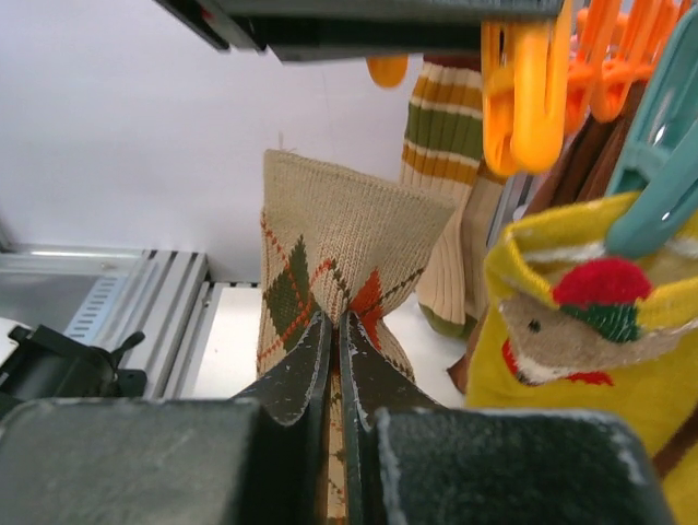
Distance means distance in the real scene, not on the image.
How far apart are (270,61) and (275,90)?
1.18 inches

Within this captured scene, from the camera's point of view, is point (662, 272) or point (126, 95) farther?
point (126, 95)

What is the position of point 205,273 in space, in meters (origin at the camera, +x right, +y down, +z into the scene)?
(-0.213, 0.017, 0.635)

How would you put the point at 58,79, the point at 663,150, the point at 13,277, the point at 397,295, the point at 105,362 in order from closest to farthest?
1. the point at 663,150
2. the point at 397,295
3. the point at 105,362
4. the point at 58,79
5. the point at 13,277

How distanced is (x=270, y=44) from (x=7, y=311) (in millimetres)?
563

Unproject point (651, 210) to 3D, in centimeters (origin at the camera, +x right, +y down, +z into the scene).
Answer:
(7.5, -1.3, 10.4)

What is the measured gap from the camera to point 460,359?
1.629 feet

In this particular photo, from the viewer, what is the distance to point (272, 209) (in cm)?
14.8

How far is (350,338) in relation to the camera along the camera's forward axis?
11.4 centimetres

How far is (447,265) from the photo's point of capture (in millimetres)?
414

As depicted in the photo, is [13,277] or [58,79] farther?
[13,277]

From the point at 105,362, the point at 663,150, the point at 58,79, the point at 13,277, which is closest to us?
the point at 663,150

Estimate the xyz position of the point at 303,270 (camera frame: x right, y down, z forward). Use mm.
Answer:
(-15, 3, 143)

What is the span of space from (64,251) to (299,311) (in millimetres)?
595

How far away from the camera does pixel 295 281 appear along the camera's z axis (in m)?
0.146

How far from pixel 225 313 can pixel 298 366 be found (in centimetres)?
46.5

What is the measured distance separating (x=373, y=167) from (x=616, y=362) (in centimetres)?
44.5

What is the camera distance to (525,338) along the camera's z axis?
0.129 metres

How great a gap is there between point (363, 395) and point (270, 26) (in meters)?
0.106

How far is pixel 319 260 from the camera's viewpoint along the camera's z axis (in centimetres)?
13.6

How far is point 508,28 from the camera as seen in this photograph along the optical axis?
10.4cm

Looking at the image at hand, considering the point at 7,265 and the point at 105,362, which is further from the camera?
the point at 7,265

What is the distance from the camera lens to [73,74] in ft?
1.503
